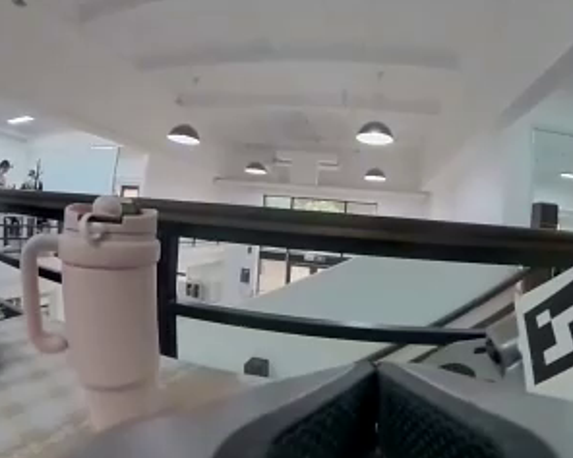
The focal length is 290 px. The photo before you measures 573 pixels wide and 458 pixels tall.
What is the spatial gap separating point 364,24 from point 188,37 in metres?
2.574

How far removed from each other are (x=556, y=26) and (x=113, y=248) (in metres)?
2.444

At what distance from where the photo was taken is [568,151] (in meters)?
2.409

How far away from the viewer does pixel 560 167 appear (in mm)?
2460

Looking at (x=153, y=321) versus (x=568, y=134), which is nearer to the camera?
(x=153, y=321)

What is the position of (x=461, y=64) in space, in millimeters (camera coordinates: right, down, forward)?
(2429, -2490, 3409)

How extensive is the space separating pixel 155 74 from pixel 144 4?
174.0 cm

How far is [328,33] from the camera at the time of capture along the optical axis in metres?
3.547

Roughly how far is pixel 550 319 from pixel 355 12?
4.064 metres

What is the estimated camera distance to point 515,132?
2544 mm

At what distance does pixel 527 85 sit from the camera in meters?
1.594

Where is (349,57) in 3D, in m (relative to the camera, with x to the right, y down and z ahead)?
(0.819, -2.603, 3.955)

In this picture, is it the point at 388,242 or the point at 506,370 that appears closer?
the point at 506,370

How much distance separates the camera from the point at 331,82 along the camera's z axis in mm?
4556

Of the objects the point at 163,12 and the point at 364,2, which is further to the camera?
the point at 163,12

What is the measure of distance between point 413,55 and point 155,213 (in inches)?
177.92

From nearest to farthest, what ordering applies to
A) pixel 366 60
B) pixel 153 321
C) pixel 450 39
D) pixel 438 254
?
pixel 153 321, pixel 438 254, pixel 450 39, pixel 366 60

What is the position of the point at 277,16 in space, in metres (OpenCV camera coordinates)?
(-0.261, -2.737, 3.388)

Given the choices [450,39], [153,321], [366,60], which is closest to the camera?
[153,321]

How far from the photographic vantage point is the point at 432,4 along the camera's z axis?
2.574m

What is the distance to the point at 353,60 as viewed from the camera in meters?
4.026

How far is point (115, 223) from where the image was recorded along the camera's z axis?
0.836ft

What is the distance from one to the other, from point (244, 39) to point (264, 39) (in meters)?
0.289
